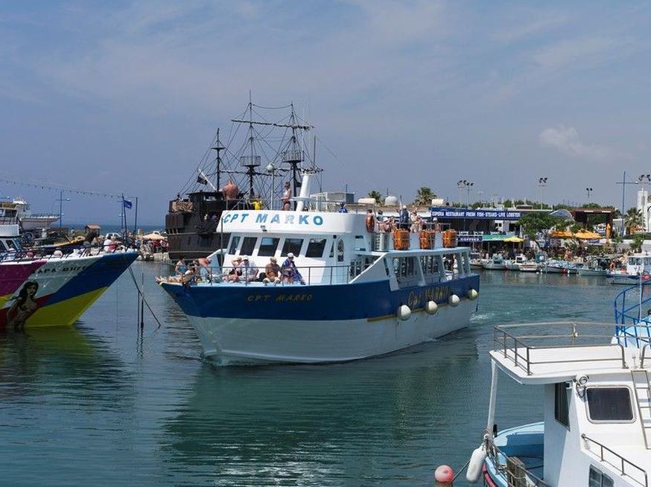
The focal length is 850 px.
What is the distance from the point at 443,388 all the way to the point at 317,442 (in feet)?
26.1

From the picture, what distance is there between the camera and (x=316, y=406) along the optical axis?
2312 centimetres

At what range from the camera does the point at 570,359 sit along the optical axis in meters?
13.5

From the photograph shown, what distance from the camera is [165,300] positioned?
193ft

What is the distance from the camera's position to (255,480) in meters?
16.8

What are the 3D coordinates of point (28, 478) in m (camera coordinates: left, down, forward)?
(5.87, 4.65, 16.62)

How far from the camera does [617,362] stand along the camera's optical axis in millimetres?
13068

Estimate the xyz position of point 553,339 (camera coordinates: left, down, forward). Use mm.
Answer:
(-10612, 4493, 39196)

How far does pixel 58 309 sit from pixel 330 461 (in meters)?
25.5

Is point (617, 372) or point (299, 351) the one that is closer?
point (617, 372)

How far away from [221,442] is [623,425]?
34.1 ft

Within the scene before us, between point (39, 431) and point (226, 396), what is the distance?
5.76 metres

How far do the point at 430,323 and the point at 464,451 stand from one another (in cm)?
1710

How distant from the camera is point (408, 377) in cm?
2805

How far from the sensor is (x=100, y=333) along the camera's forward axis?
3952 cm

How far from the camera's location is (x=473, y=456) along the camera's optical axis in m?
14.9

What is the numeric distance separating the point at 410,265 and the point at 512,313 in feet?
56.6

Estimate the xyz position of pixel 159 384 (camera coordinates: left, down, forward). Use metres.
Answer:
(5.26, 4.49, 26.75)

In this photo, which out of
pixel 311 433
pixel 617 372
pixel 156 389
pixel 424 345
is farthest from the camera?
pixel 424 345

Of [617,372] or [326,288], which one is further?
[326,288]

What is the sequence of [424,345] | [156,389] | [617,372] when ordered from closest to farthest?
[617,372]
[156,389]
[424,345]

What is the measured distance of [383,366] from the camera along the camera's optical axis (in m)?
29.7
